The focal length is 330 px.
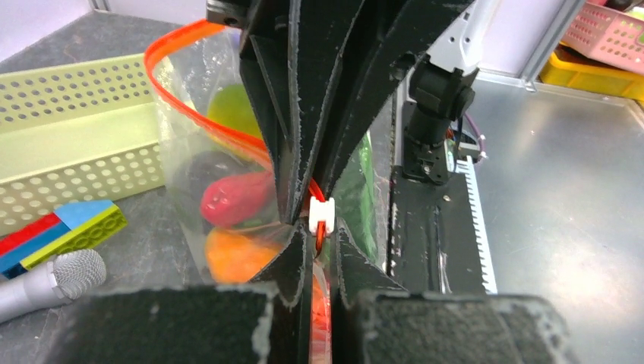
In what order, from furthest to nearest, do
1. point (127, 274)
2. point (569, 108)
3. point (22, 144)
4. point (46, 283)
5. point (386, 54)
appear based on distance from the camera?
point (569, 108) → point (22, 144) → point (127, 274) → point (46, 283) → point (386, 54)

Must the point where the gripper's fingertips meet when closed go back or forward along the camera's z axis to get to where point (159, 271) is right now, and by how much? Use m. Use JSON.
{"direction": "forward", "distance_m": 0.209}

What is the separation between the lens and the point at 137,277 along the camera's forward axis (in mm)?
350

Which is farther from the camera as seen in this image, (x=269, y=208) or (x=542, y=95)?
(x=542, y=95)

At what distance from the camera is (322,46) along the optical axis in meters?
0.096

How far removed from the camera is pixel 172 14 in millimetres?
768

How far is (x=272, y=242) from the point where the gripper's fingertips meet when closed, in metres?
0.046

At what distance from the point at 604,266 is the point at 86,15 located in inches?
42.02

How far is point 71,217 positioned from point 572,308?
57.7 centimetres

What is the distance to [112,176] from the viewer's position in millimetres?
379

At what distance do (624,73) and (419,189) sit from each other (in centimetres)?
59.0

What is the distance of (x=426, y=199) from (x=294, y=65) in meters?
0.405

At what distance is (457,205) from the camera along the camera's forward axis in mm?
468

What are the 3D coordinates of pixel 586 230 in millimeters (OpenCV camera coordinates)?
(369, 68, 462)

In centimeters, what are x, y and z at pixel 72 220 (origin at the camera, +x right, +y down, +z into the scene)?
(-27.6, 4.0, 35.2)

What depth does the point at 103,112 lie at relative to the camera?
0.511 meters

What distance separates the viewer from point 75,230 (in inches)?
13.59

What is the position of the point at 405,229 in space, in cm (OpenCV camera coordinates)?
(10.2, 6.1, 43.1)

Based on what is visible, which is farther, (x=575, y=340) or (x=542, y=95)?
(x=542, y=95)

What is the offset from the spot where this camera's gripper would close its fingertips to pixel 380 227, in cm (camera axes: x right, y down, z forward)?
(7.1, 4.0, 28.0)

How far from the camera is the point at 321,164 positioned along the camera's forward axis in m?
0.130

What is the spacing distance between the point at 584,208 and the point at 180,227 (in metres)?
0.577

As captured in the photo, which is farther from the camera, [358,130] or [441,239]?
[441,239]

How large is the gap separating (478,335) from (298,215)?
0.111 meters

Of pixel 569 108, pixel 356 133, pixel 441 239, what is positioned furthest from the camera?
pixel 569 108

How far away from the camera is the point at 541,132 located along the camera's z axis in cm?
61.6

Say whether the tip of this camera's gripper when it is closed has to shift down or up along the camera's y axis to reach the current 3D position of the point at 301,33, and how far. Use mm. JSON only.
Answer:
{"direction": "up", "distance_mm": 61}
